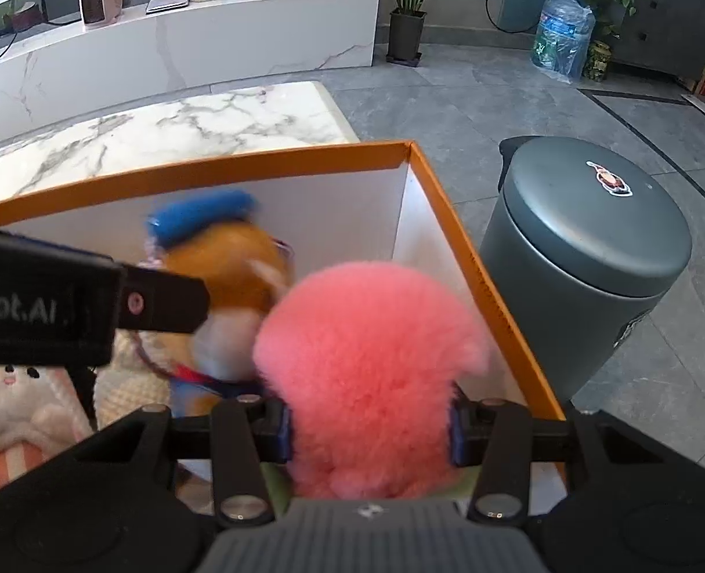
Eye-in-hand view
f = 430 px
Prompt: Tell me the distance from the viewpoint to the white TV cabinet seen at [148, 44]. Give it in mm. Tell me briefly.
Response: The white TV cabinet seen at [148, 44] lies at roughly 1191 millimeters from the camera.

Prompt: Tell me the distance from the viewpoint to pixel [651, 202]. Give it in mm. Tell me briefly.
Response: Pixel [651, 202] lies at roughly 420 millimeters from the camera.

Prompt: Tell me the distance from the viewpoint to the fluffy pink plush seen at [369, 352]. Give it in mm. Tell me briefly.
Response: The fluffy pink plush seen at [369, 352] lies at roughly 109 millimeters from the camera.

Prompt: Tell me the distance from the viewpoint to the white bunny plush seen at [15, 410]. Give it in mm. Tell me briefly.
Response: The white bunny plush seen at [15, 410] lies at roughly 158 millimeters from the camera.

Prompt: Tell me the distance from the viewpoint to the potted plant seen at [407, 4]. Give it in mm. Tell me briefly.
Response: The potted plant seen at [407, 4] lies at roughly 1455 millimeters from the camera.

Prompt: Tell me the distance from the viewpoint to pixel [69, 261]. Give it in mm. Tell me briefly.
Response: Pixel [69, 261] lies at roughly 69 millimeters from the camera.

